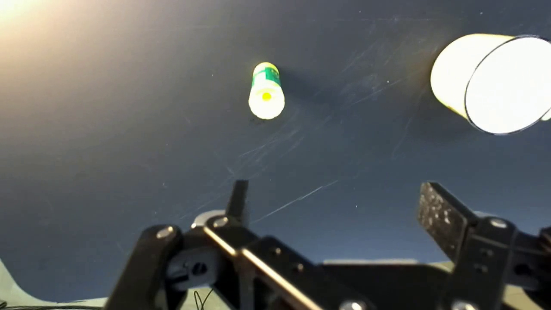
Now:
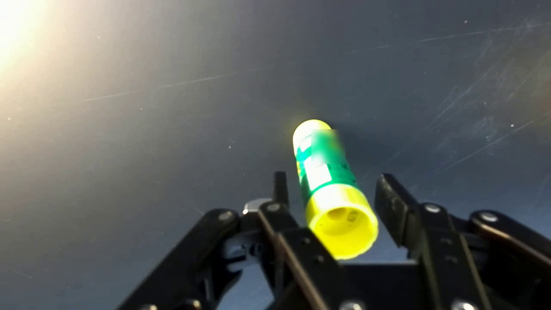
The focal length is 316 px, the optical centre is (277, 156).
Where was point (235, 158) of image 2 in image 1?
[215, 83]
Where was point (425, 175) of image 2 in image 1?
[335, 109]
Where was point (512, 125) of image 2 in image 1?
[388, 81]
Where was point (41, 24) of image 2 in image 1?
out of view
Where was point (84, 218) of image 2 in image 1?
[107, 115]
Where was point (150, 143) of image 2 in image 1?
[160, 65]
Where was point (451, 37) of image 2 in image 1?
[351, 20]
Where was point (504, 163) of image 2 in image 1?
[384, 106]
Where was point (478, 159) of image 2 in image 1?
[368, 101]
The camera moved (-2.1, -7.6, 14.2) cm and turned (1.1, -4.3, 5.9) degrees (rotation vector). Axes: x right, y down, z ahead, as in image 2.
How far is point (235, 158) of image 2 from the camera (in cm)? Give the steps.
Same point in image 1: (215, 83)
Lens distortion: small
With the camera's turn undone = (215, 83) rotated by (-1.1, 4.3, -5.9) degrees = (233, 96)
Parallax in y = 96 − 158 = -62 px
Pixels from centre = 96 − 156 = -60 px
Depth = (focal length × move down − pixels from centre × move ahead) / parallax = (316 × (-7.6) − (-60) × 14.2) / (-62) = (-2401.6 − (-852)) / (-62) = -1549.6 / (-62) = 25.0 cm
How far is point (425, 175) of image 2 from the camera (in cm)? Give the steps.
Same point in image 1: (335, 109)
Lens distortion: small
With the camera's turn undone = (335, 109) rotated by (-1.1, 4.3, -5.9) degrees = (355, 107)
Parallax in x = 355 − 425 = -70 px
Pixels from centre = 355 − 277 = 78 px
Depth = (focal length × move right − pixels from centre × move ahead) / parallax = (316 × (-2.1) − 78 × 14.2) / (-70) = (-663.6 − 1107.6) / (-70) = -1771.2 / (-70) = 25.3 cm
